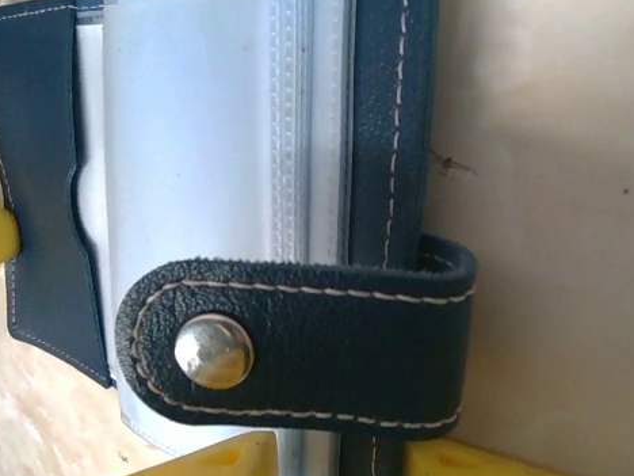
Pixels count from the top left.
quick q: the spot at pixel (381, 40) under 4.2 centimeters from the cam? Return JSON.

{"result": false}

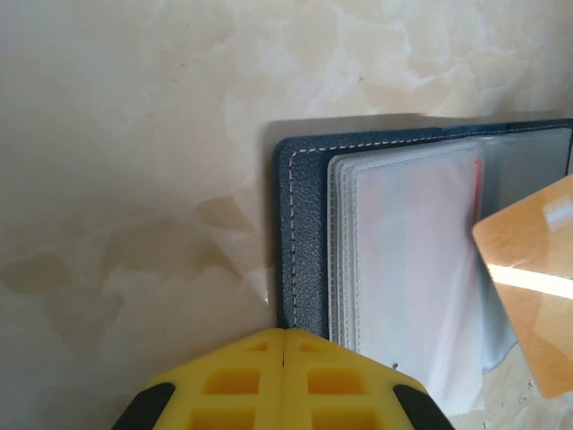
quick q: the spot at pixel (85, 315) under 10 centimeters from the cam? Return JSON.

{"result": true}

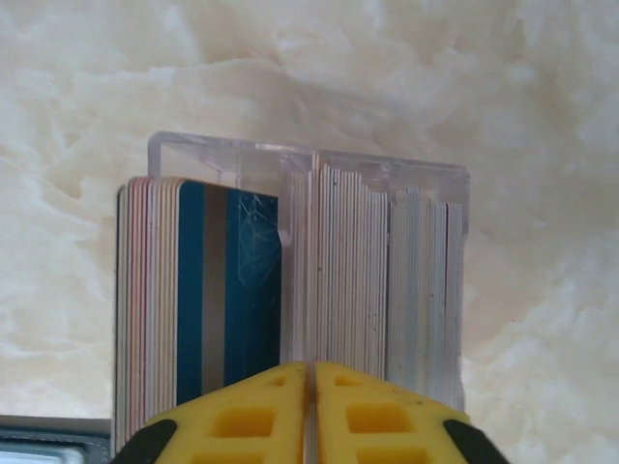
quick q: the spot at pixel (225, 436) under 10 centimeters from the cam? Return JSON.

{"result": true}

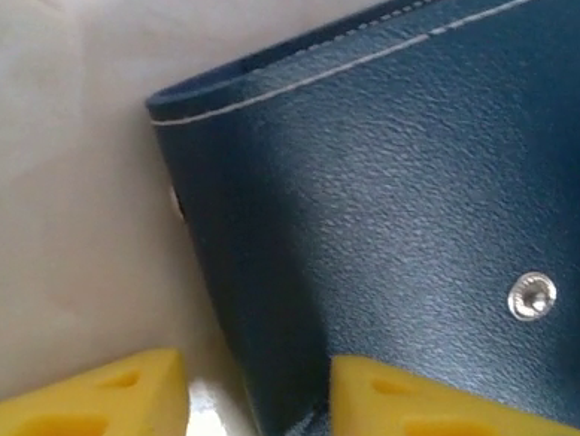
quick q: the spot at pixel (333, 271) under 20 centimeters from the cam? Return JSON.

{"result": true}

